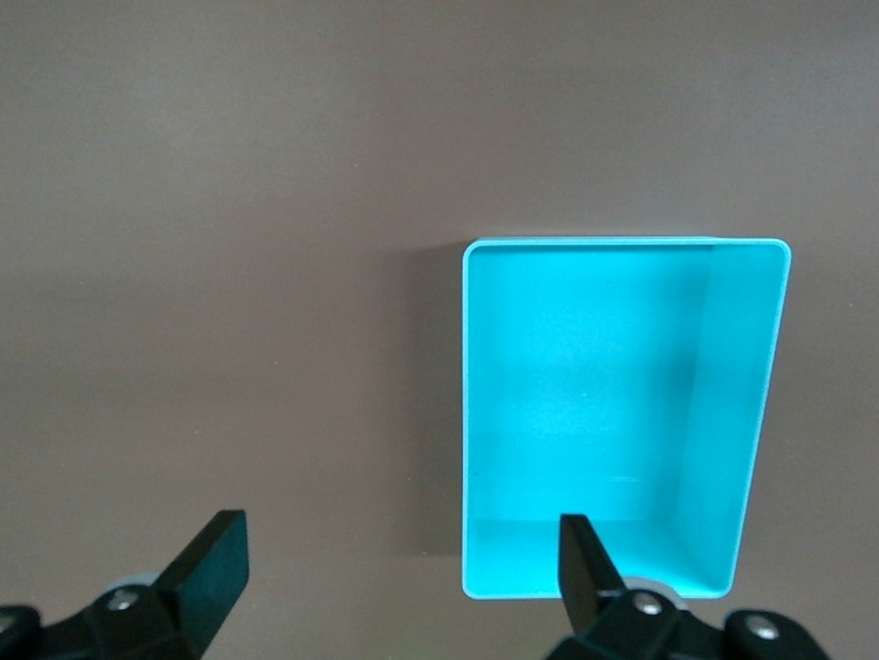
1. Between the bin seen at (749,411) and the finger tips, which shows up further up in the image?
The bin seen at (749,411)
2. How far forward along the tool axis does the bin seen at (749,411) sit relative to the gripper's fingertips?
267 mm
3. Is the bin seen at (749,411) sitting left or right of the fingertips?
Right
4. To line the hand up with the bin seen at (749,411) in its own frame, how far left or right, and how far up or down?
Right by 267 mm; down by 37 mm
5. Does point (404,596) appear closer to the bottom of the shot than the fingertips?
Yes
